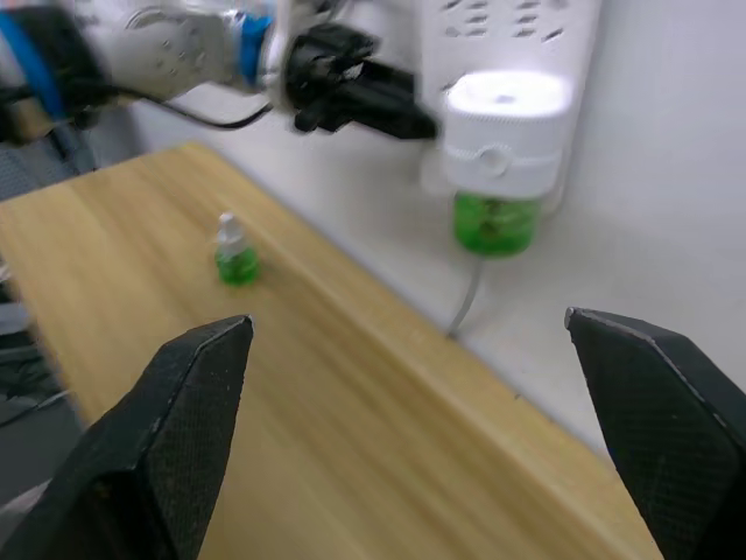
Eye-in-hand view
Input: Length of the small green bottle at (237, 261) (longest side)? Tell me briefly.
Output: I make the small green bottle at (237, 261) about 6.9cm.
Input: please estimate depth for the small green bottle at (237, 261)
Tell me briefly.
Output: Estimated at 48.0cm.
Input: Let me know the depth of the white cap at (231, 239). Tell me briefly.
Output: That's 46.7cm.
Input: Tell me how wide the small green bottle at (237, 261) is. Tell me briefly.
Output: Maybe 3.7cm.
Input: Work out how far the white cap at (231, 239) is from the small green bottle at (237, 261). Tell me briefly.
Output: About 2.6cm.
